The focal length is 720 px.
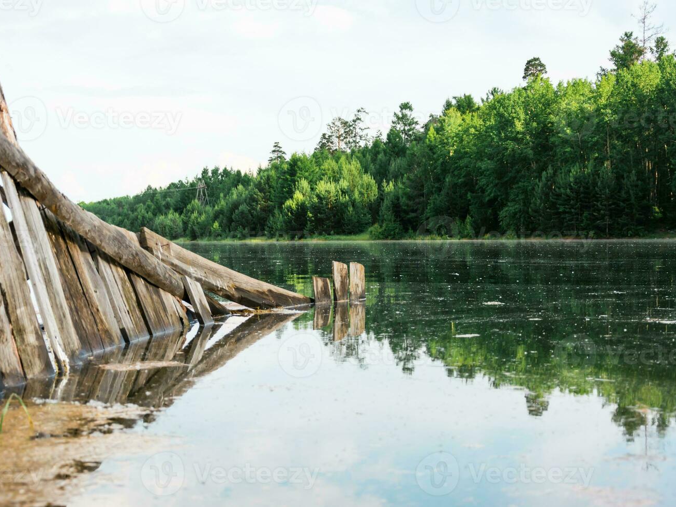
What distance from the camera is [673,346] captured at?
853 centimetres

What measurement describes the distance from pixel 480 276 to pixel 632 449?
16.3 m

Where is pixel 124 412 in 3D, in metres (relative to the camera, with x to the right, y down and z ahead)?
(-1.77, 1.31, 5.94)

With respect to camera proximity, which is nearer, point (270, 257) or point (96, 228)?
point (96, 228)

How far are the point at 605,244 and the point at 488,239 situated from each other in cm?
2080

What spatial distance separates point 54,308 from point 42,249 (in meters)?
0.71

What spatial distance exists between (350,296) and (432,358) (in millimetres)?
7376

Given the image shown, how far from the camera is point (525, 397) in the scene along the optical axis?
639 cm

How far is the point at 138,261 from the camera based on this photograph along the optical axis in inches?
393

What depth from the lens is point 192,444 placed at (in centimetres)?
513

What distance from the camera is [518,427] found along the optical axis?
5.48m

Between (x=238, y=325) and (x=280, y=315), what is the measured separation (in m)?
1.32

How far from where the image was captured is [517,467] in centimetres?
464

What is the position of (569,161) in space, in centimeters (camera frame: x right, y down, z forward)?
(2254, -895, 7026)

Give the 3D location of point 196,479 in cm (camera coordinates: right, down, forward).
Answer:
(-88, 141, 449)

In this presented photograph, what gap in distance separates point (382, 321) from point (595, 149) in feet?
204

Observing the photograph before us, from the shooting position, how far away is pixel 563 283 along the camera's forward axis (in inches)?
704

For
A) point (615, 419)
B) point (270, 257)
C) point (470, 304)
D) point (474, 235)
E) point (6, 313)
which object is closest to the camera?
point (615, 419)

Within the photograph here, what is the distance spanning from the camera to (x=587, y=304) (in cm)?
1323

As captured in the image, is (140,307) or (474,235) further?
(474,235)

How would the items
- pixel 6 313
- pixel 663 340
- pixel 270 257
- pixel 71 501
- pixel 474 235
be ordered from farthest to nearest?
pixel 474 235 > pixel 270 257 > pixel 663 340 > pixel 6 313 > pixel 71 501

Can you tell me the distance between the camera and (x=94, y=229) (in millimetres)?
9146

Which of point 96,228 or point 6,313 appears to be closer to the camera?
point 6,313
